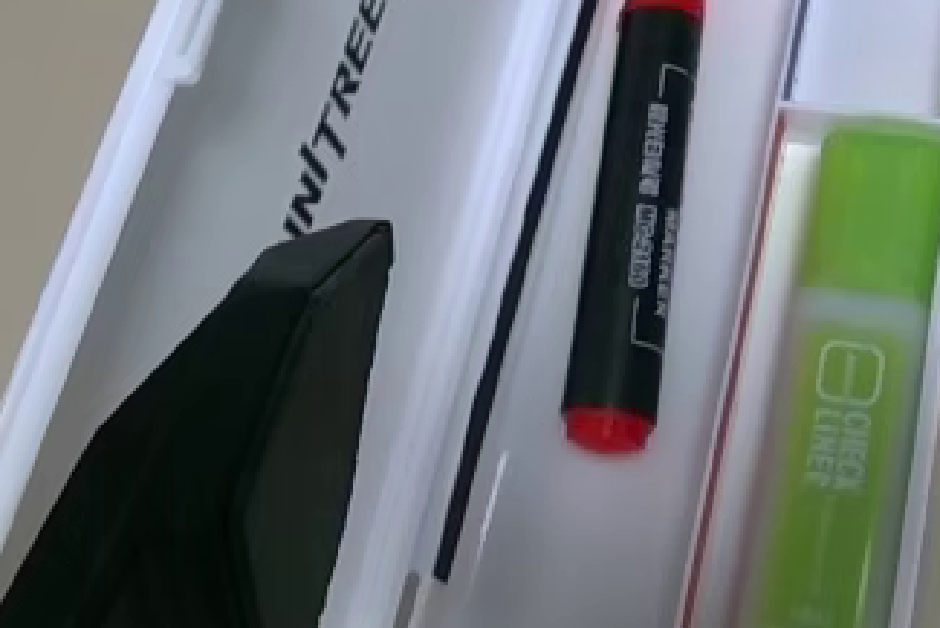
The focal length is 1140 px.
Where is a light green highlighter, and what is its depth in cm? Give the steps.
Position in the image: (846, 400)
Opposite edges: (773, 415), (913, 437)
Size in the image = sqrt((913 - 773)^2 + (437 - 415)^2) = 142 px
Physical size: about 2.6 cm
Distance = focal length * physical size / size in the image = 1140 * 2.6 / 142 = 20.9 cm
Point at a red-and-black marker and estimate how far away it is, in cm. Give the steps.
Position in the image: (620, 334)
Opposite edges: (599, 168), (682, 180)
Size in the image = sqrt((682 - 599)^2 + (180 - 168)^2) = 84 px
Physical size: about 1.7 cm
Distance = focal length * physical size / size in the image = 1140 * 1.7 / 84 = 23.1 cm
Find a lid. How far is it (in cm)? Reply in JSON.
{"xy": [883, 183], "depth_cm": 22.4}
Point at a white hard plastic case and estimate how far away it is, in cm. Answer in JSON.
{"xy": [357, 44], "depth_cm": 20.2}
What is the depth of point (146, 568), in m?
0.075
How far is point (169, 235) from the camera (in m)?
0.164
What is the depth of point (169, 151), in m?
0.163
